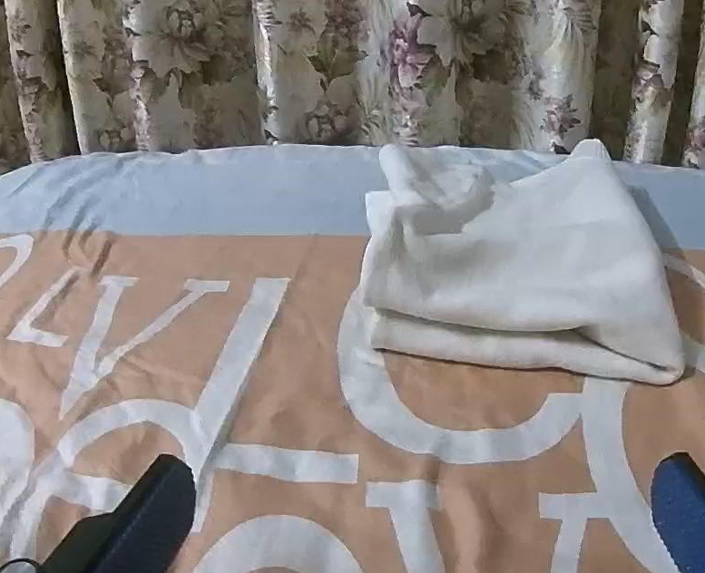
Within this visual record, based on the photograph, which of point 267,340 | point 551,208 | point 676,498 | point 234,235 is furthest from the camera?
point 234,235

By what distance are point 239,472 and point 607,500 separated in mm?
173

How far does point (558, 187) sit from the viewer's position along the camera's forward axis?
41.2 cm

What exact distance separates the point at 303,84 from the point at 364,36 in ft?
0.41

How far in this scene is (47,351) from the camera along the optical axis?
34.8cm

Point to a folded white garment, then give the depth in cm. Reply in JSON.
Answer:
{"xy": [520, 277], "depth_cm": 31.3}

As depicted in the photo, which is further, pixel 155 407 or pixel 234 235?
pixel 234 235

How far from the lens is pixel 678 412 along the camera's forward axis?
261 millimetres

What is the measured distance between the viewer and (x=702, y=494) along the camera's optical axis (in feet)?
0.25

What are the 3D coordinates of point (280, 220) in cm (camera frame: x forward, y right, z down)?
(50.1, -6.5, -5.9)

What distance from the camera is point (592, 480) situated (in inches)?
9.27

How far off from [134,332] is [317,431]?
0.16 meters

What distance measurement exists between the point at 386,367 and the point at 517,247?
10.9 centimetres

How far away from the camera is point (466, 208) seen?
15.29 inches

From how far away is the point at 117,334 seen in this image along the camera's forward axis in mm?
362

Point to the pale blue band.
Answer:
(162, 194)

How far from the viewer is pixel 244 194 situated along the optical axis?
559 mm

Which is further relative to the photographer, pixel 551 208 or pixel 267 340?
pixel 551 208

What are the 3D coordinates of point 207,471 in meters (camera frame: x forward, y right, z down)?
(0.254, -0.071, 0.088)
